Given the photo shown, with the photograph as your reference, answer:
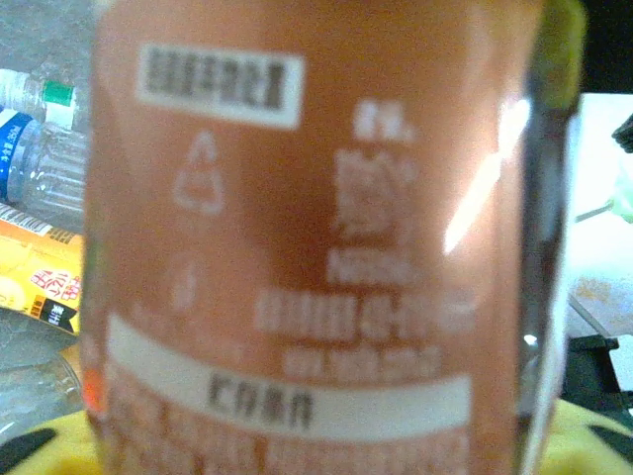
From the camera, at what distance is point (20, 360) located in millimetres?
247

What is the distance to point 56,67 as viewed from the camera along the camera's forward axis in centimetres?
35.5

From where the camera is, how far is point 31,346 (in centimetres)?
25.3

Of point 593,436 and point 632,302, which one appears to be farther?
point 632,302

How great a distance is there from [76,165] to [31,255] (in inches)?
2.88

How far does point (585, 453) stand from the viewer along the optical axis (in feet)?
0.179

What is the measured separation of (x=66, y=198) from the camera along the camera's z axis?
265 millimetres

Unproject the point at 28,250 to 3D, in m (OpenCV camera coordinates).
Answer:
(-0.165, 0.007, 0.225)

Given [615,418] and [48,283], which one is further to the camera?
[615,418]

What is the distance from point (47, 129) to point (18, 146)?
0.027 meters

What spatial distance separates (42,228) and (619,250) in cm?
71.4

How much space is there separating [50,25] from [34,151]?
0.206 m

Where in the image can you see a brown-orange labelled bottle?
[316,228]

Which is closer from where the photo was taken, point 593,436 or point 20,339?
point 593,436

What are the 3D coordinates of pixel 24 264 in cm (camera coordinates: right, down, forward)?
(-16.6, 1.5, 22.2)

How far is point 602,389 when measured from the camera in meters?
0.320

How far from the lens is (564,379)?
34.4cm

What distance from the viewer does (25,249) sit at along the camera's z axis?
224mm
